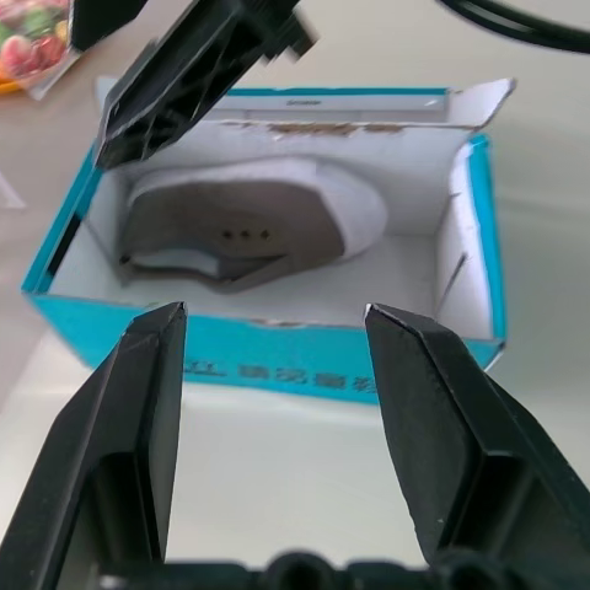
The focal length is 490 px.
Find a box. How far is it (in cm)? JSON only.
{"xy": [290, 334], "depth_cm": 19.8}
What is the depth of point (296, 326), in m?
0.19
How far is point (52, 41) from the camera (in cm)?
42.0
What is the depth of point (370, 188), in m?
0.27
